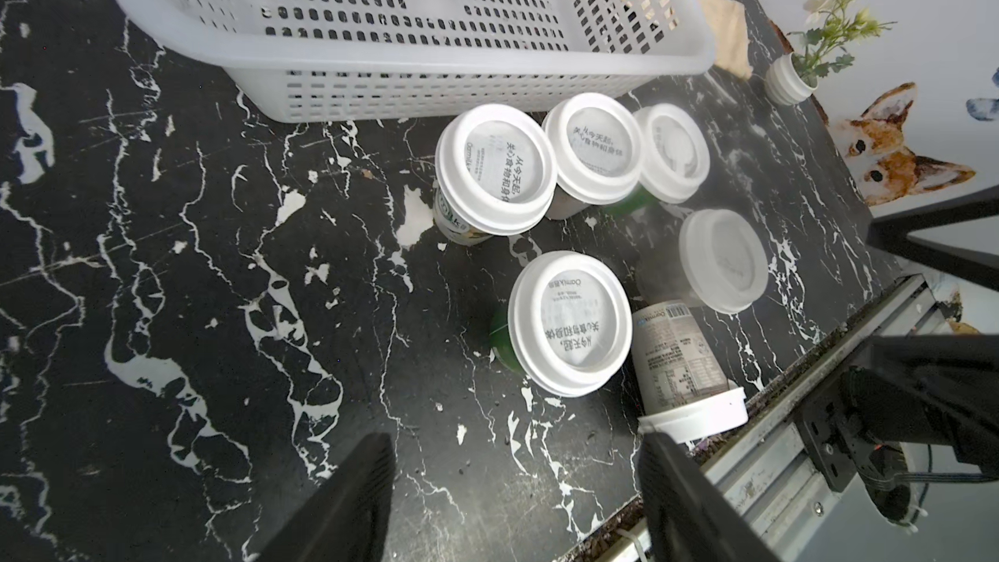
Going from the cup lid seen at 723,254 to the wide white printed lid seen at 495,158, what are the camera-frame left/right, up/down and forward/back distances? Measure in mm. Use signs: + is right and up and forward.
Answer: -161, +54, -58
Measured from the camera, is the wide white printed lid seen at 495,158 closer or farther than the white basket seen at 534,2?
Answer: closer
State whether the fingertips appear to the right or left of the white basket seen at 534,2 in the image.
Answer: left
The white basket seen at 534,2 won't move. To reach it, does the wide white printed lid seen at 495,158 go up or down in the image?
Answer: up
